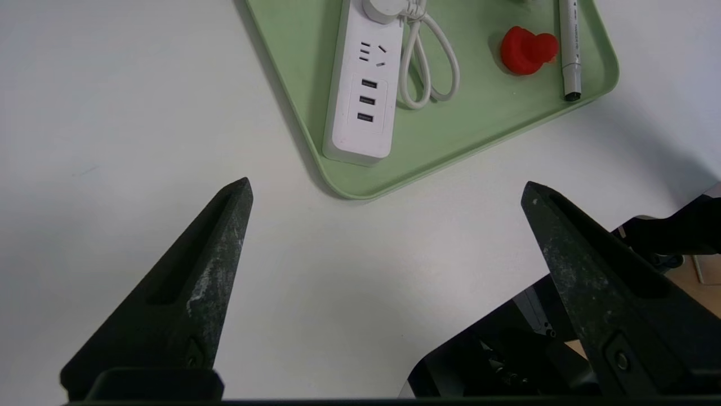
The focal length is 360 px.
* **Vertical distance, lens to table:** 29 cm
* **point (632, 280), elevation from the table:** 23 cm
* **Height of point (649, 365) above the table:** 23 cm
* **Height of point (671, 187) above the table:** 0 cm
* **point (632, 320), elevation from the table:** 23 cm
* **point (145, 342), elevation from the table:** 21 cm
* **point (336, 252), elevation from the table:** 0 cm
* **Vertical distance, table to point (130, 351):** 21 cm
